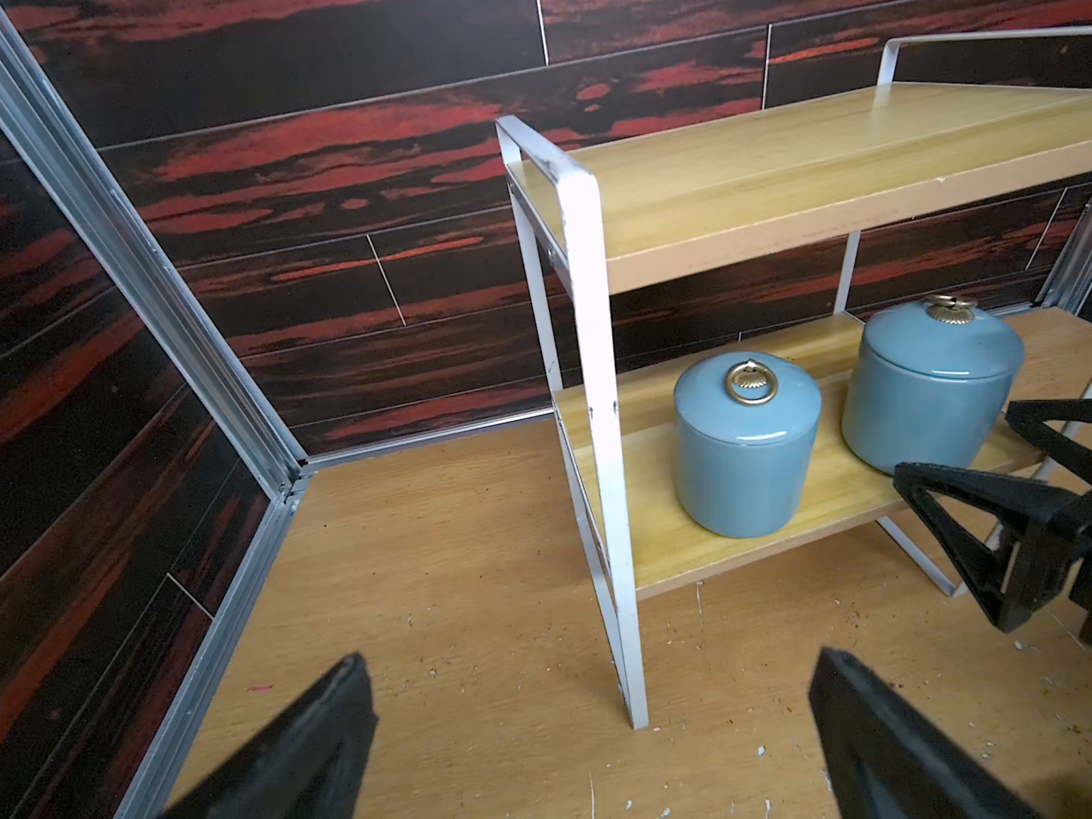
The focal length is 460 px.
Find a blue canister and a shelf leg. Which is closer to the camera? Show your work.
Blue canister: pixel (745, 399), depth: about 22.4 cm
Shelf leg: pixel (927, 564), depth: about 40.6 cm
Depths: 22.4 < 40.6
Answer: blue canister
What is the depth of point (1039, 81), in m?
0.53
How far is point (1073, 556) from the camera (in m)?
0.17
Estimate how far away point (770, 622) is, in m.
0.39
